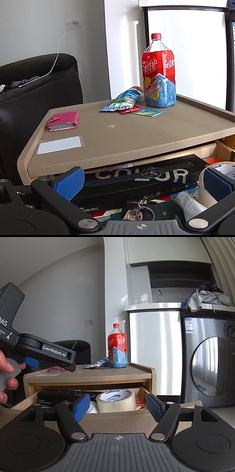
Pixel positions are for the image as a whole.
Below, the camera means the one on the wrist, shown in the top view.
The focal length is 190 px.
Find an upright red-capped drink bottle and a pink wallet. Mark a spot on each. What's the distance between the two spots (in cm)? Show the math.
Upright red-capped drink bottle: pixel (159, 74), depth ≈ 49.3 cm
Pink wallet: pixel (63, 121), depth ≈ 41.4 cm
Gap in the image plane ≈ 26.1 cm
Depth gap = 49.3 - 41.4 = 7.9 cm
Straight-line distance = sqrt(gap in the image plane^2 + depth gap^2) = sqrt(26.1^2 + 7.9^2) = 27.3 cm
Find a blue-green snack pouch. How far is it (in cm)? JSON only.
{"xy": [120, 102], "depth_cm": 54.8}
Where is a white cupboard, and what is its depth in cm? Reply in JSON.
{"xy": [186, 54], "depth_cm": 100.3}
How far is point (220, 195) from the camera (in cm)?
9.7
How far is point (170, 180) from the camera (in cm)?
30.5
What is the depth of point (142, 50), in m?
1.124
